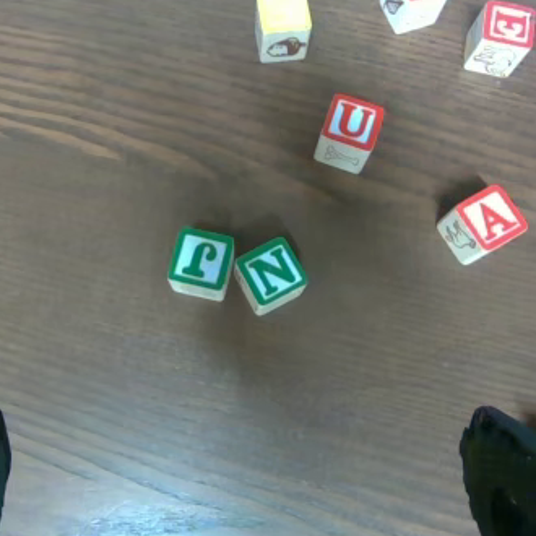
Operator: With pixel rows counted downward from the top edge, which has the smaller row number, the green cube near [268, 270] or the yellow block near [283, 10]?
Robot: the yellow block
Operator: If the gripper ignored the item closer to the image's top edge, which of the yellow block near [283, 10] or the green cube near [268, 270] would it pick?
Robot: the green cube
